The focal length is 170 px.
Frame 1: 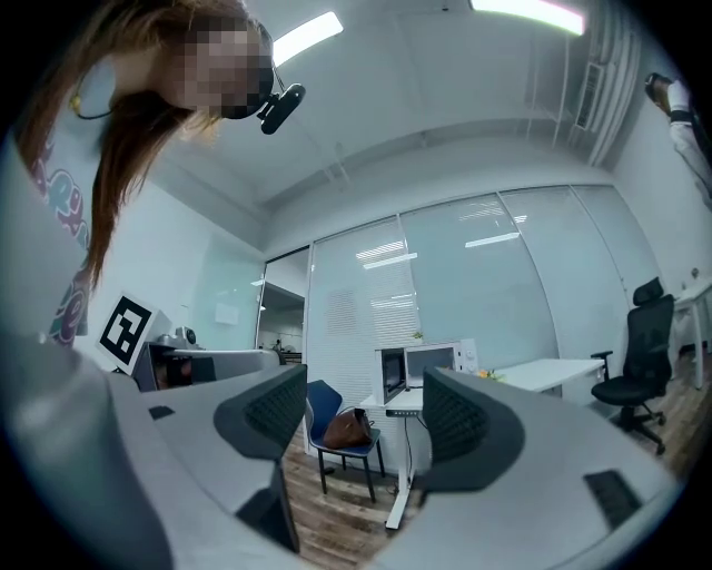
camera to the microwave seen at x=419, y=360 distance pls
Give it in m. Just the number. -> 0.93
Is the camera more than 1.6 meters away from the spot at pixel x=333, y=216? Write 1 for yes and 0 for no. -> 1
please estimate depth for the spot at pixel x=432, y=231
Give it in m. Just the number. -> 1.46
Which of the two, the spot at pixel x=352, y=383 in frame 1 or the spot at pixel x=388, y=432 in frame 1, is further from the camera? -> spot at pixel x=352, y=383 in frame 1
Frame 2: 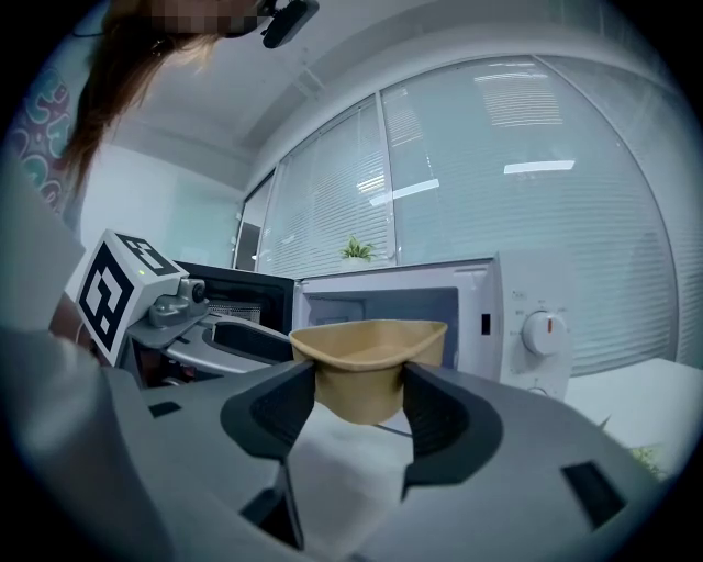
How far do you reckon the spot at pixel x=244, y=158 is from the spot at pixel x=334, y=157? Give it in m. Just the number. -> 2.15
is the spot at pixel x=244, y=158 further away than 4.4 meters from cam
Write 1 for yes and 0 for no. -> 0
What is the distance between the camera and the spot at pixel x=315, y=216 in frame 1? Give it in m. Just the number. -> 2.17
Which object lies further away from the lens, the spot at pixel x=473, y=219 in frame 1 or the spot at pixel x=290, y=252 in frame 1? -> spot at pixel x=290, y=252 in frame 1
